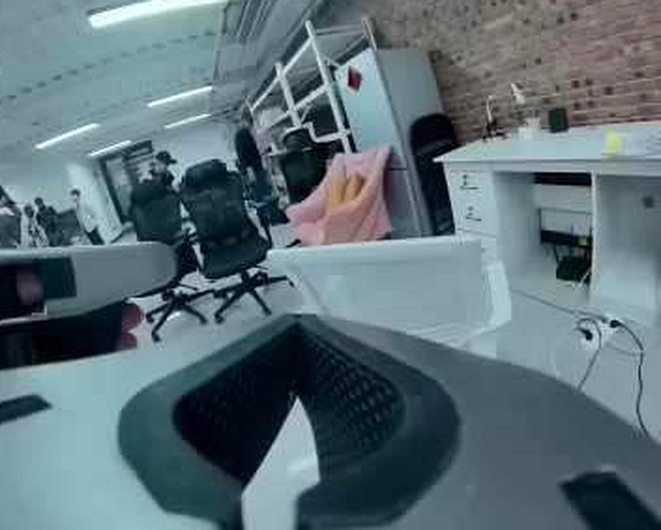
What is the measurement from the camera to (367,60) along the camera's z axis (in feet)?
4.943

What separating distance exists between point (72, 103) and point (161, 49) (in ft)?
7.088

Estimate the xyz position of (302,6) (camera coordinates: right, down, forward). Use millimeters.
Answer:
(-264, -2844, 2288)

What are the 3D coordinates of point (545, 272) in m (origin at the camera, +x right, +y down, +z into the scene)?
(1.232, 0.111, 1.486)

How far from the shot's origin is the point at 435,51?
165.1cm

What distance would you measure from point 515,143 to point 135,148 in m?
5.848

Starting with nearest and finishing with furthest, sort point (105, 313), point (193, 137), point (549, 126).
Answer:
point (105, 313)
point (549, 126)
point (193, 137)

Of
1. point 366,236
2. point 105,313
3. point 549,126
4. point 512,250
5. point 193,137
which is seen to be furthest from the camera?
point 193,137

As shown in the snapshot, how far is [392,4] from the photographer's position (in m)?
1.661

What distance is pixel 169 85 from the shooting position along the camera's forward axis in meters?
4.085

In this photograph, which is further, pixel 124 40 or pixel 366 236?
pixel 124 40

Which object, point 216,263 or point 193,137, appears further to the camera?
point 193,137

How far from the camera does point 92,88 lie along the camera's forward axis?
2.978 metres

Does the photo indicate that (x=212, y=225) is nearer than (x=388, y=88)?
No

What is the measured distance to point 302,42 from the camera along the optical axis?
2.986 metres

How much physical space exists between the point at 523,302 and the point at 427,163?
1.037 metres

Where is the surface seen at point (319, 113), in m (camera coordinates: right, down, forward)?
(-0.124, -1.965, 3.335)

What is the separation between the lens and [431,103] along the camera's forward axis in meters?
1.762

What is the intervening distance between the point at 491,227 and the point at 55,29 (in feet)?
13.214

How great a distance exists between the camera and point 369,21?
1945 mm

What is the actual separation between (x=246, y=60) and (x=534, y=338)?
18.576ft

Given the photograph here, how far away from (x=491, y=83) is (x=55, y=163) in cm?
707.5

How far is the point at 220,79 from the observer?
14.433 ft
